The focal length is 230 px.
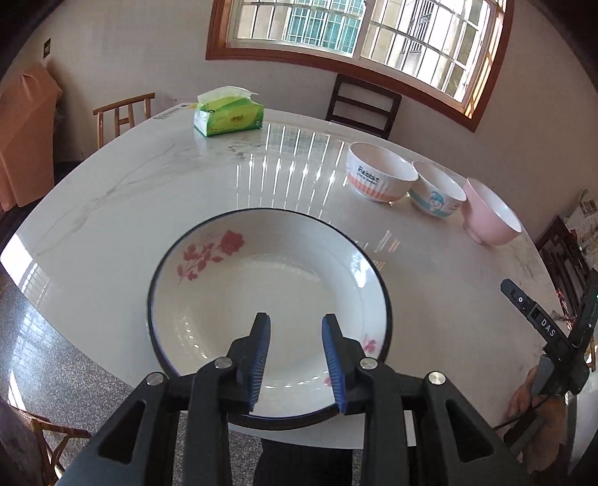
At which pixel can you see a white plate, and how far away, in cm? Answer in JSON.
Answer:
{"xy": [262, 284], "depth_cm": 19.4}

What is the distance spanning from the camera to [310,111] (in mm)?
1012

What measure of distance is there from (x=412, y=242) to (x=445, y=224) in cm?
12.7

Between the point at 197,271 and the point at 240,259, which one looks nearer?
the point at 197,271

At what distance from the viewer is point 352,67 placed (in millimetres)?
796

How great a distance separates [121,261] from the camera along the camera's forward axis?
193 millimetres

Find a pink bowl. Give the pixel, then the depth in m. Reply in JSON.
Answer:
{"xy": [490, 213], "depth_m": 0.268}

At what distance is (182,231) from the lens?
233mm

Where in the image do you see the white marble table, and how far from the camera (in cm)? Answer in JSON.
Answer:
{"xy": [150, 194], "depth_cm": 26.3}

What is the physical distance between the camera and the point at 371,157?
34.8 cm

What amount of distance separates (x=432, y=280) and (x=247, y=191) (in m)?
0.268

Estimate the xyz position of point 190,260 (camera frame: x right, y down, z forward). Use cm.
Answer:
(-8.6, 0.2, 17.5)

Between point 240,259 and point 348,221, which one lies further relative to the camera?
point 348,221

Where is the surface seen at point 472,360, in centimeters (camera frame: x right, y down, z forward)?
(20.5, 11.8, 18.6)

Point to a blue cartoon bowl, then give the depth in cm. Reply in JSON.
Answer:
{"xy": [437, 194], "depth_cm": 29.4}

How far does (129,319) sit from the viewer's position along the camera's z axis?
0.528ft

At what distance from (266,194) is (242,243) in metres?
0.117

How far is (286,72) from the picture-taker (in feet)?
2.829

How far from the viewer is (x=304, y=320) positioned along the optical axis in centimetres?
18.0

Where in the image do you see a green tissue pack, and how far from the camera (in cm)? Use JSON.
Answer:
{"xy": [228, 114], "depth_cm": 38.1}

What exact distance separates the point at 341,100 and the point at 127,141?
97.4 cm

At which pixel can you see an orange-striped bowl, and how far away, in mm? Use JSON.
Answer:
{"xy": [379, 176], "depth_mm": 277}
